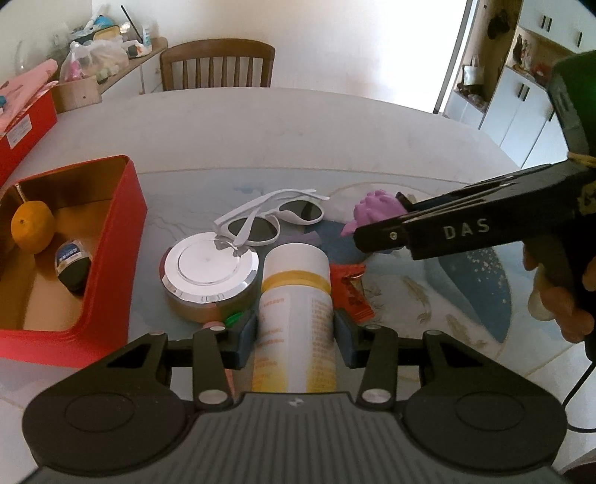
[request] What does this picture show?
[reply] A black gripper holds a white and yellow bottle over a table with sunglasses, a round lidded container and a red box, while a hand on the right holds another black gripper near a purple object.
[request] Which is nearest the camera out of the round silver tin seen at <210, 276> and the wooden chair seen at <218, 50>?
[reply] round silver tin
[request] Measure the straight-line distance from the red wrapper seen at <349, 289> to the point seen at <374, 209>. [cm]
[reply] 6.2
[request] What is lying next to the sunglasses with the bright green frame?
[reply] The sunglasses have a white frame, not a green one, and a round container with a silver lid lies next to them.
[request] Estimate how far from the lens the red wrapper seen at <349, 289> is. [cm]
[reply] 20.6
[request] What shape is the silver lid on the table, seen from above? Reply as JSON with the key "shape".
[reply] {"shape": "round"}
